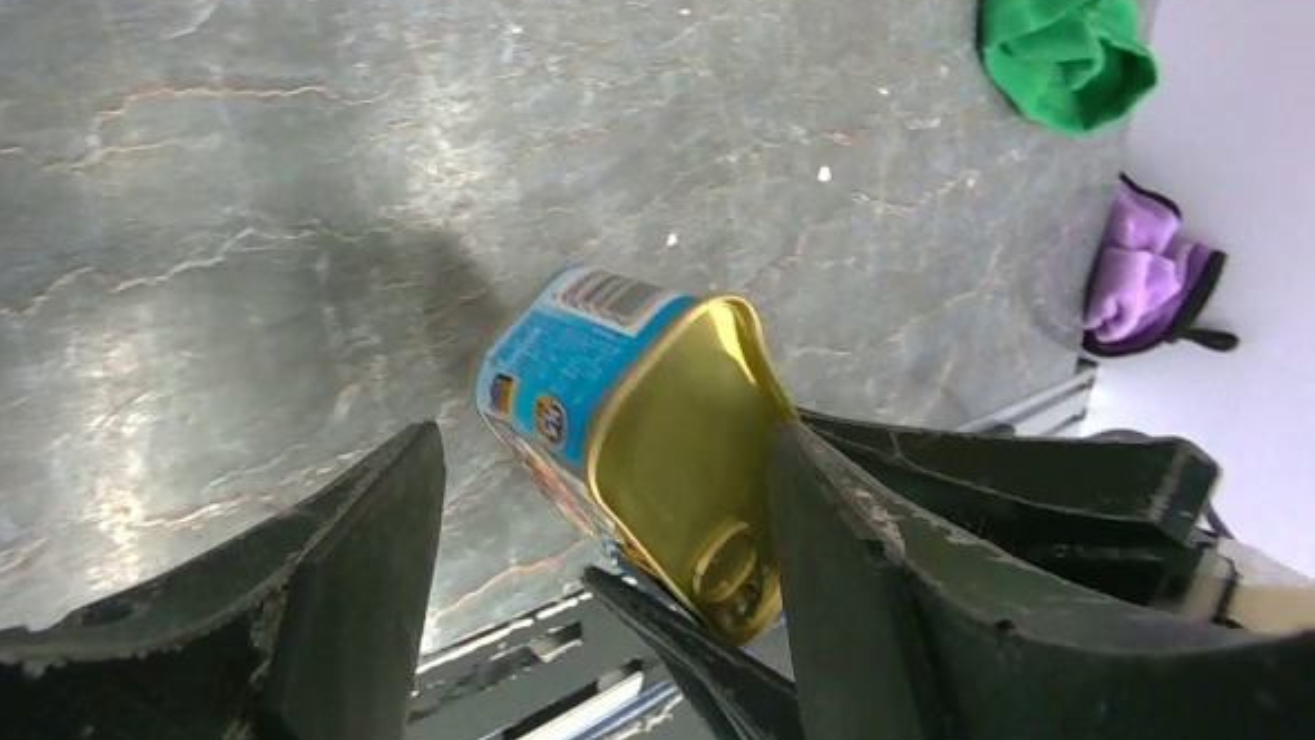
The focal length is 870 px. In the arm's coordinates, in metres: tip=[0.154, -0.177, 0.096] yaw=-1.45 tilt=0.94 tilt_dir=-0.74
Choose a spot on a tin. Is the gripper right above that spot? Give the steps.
Tin: pixel (634, 393)
Going straight down, the gripper lands at: (327, 320)
Gap right in the image: about 0.028 m
Gap up in the image: about -0.006 m
Image right, in the arm's axes = (cos(yaw), sin(yaw)) = (cos(-1.45), sin(-1.45)) = (0.121, -0.993)
Image up, in the arm's axes = (-sin(yaw), cos(yaw)) = (0.993, 0.121)
Move = gap right * image right + gap up * image up = 0.028 * (0.121, -0.993) + (-0.006) * (0.993, 0.121) = (-0.003, -0.029) m
New position = tip + move = (0.154, -0.177) + (-0.003, -0.029) = (0.151, -0.206) m
Length of the move = sqrt((-0.003)^2 + (-0.029)^2) = 0.029 m
Lined up (within 0.02 m)? 0.029 >= 0.02, so no
